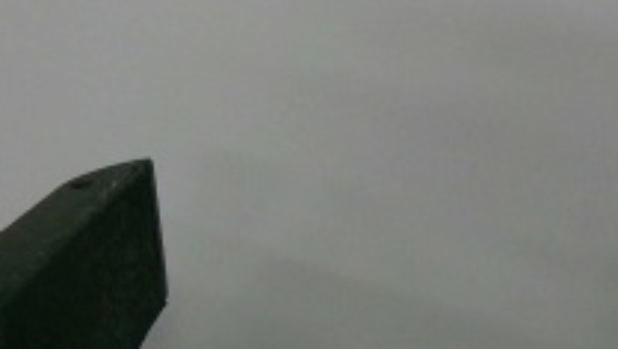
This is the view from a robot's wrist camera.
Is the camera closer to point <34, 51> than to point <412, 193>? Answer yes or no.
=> No
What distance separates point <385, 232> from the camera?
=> ~12.1 cm
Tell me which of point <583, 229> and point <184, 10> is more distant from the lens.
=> Point <184, 10>
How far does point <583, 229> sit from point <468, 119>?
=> ~3.2 cm
